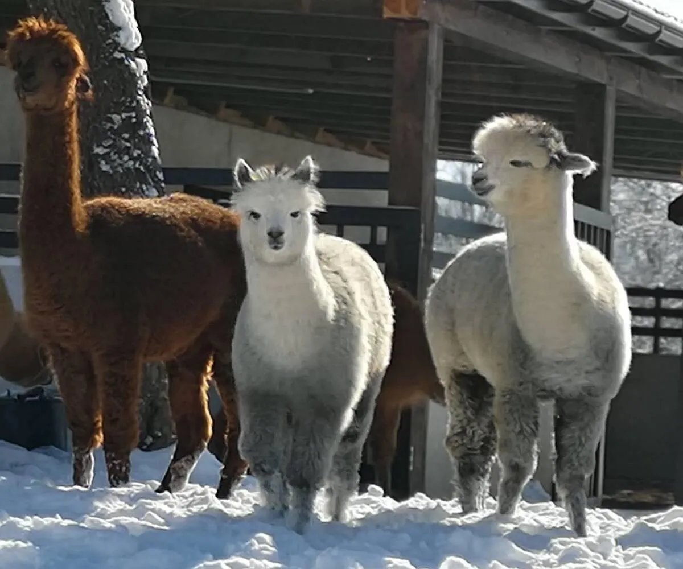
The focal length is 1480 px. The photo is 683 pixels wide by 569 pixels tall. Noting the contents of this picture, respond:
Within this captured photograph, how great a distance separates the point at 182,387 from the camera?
7.57m

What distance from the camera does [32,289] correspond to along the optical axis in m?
6.71

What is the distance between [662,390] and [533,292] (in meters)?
9.53

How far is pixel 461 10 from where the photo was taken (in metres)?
10.2

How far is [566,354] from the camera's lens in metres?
6.27

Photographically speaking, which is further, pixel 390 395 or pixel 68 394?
pixel 390 395

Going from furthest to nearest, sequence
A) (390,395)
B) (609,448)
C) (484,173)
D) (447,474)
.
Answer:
1. (609,448)
2. (447,474)
3. (390,395)
4. (484,173)

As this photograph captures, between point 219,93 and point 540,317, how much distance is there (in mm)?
9424

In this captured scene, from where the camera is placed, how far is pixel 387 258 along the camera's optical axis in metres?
9.77

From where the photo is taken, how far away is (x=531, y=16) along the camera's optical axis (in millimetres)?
10859

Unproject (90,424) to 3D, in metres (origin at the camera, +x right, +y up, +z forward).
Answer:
(-1.20, -0.67, 7.11)

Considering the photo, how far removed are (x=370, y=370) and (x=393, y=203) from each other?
327 cm

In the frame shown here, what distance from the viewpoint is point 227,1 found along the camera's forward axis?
10781 millimetres

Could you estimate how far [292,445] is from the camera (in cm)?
602

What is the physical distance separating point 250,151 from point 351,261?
31.1ft

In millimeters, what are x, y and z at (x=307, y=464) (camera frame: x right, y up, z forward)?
(-136, -719, 5941)

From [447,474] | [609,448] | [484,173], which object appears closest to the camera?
[484,173]

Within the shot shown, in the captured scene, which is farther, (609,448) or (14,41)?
(609,448)

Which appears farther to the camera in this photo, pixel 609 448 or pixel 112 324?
pixel 609 448

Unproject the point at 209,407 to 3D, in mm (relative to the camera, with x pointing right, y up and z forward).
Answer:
(-845, -790, 9508)

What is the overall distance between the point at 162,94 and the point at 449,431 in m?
8.28

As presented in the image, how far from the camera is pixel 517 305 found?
6.37 metres

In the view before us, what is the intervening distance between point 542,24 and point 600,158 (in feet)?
5.58
